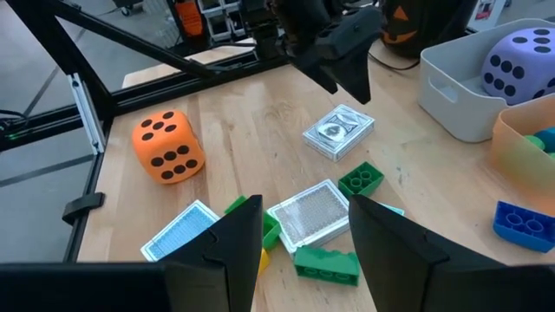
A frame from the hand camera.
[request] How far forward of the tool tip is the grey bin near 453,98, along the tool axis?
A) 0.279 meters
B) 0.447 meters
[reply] A) 0.279 meters
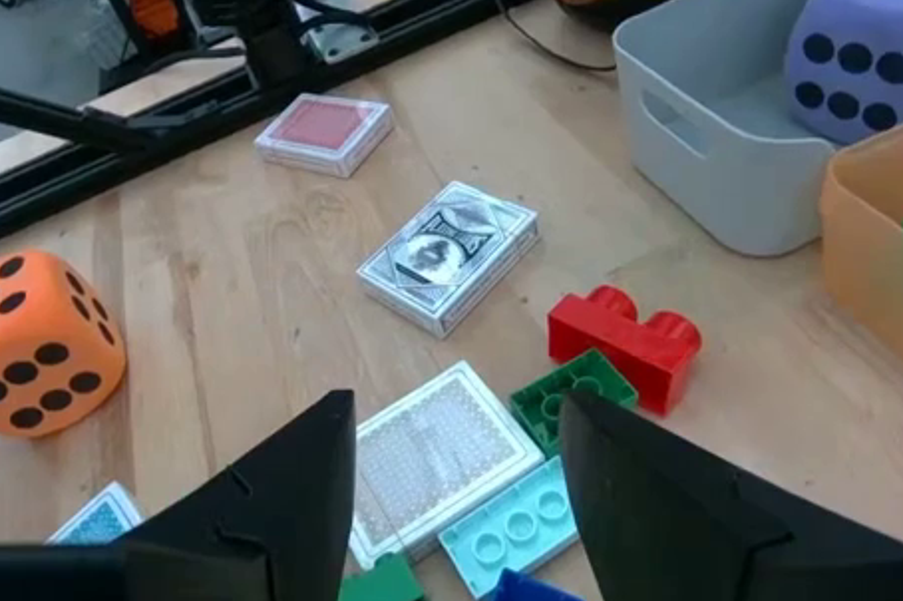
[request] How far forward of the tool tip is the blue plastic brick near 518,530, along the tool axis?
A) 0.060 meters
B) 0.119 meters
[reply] B) 0.119 meters
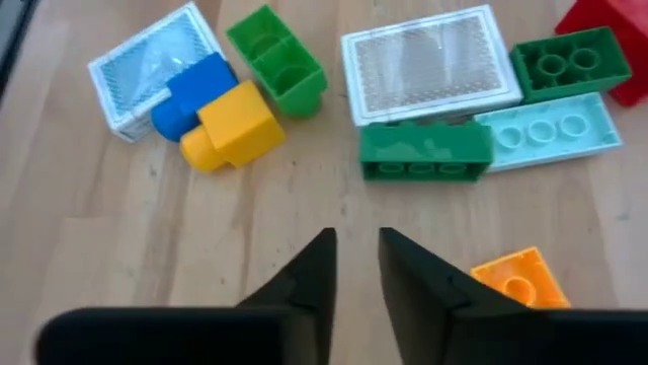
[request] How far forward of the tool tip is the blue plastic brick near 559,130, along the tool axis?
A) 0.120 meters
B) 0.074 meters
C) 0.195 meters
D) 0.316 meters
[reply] B) 0.074 meters
